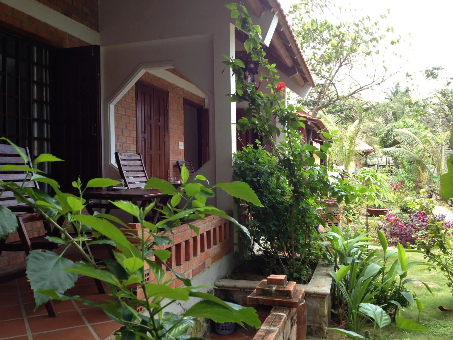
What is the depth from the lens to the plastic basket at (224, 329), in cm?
335.7
